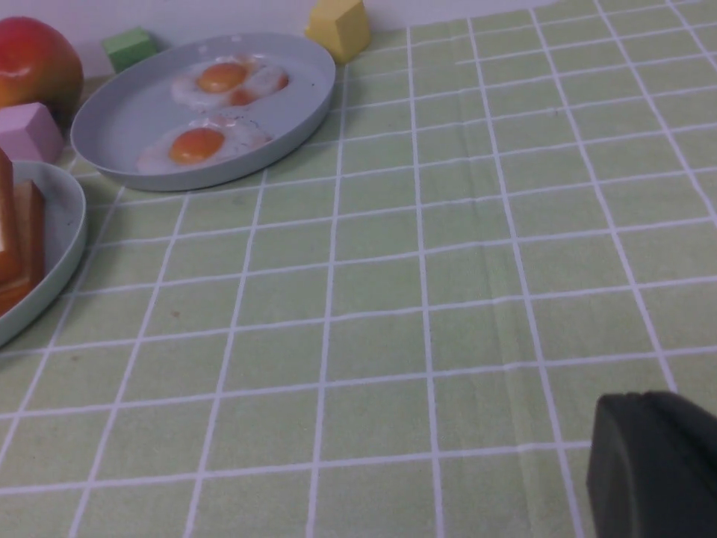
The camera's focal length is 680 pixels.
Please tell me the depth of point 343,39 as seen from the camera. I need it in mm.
Around 511 mm.
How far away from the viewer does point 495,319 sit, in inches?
Around 12 in.
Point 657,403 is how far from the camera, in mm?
Around 101 mm.
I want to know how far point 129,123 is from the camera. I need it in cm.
Around 50 cm.
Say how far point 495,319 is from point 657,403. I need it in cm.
Around 21 cm.
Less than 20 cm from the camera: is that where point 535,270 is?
No.
